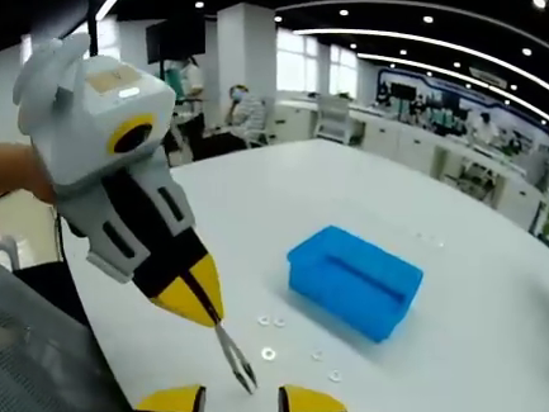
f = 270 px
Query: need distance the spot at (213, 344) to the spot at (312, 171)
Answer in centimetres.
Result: Estimated: 64.0 centimetres.
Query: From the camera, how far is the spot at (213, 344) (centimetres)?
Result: It's about 26.5 centimetres away.
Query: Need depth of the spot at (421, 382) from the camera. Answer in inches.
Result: I'd estimate 9.0 inches.
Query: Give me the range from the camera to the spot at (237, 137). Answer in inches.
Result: That's 92.2 inches.
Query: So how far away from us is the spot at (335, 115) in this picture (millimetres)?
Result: It's about 2910 millimetres away.
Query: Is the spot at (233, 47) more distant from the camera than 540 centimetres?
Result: No.
